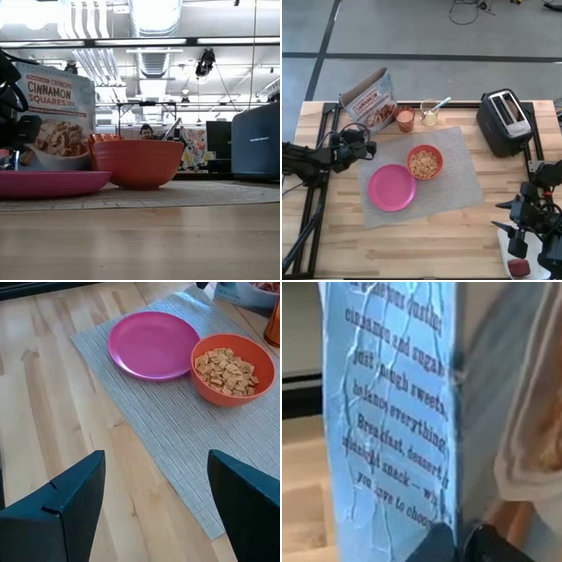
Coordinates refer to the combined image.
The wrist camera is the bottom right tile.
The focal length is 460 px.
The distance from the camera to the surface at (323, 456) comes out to 24.1 cm.
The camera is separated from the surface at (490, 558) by 8.4 cm.
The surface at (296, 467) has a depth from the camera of 23.4 cm.
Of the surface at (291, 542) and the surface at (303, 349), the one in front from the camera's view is the surface at (291, 542).
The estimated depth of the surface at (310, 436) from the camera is 25.4 cm.
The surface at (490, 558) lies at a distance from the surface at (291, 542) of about 13.6 cm.
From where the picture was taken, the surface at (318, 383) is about 27.2 cm away.
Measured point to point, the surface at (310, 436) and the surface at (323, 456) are 1.9 cm apart.
